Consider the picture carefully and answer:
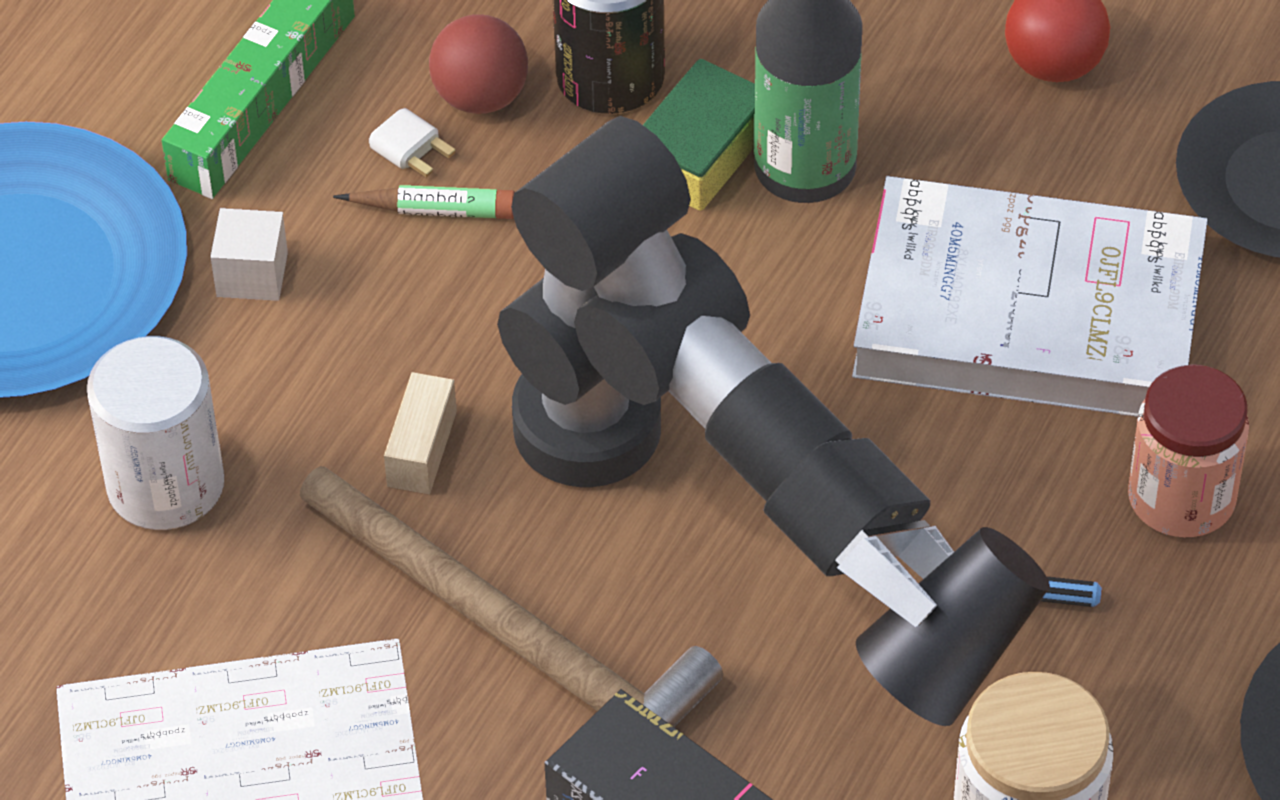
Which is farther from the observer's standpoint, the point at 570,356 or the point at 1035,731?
the point at 570,356

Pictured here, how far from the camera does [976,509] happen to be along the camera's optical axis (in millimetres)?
2595

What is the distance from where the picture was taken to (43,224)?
2.74m

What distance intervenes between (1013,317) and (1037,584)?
305 millimetres

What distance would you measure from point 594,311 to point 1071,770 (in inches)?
15.64

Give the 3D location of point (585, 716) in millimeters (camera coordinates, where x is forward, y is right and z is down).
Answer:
(2506, -33, 191)

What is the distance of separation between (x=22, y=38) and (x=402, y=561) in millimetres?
532

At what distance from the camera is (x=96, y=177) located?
275.3cm

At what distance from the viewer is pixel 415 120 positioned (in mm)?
2775

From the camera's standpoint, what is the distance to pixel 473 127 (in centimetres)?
279.1

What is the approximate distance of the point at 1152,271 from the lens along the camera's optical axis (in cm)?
266.7

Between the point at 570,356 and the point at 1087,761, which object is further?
the point at 570,356

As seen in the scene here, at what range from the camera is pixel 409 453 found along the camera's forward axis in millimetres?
2584

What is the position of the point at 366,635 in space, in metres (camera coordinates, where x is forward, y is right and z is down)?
(2.544, -0.168, 0.145)

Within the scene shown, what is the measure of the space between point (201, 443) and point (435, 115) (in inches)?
14.18

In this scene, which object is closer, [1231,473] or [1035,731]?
[1035,731]

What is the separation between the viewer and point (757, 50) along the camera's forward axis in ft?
8.75
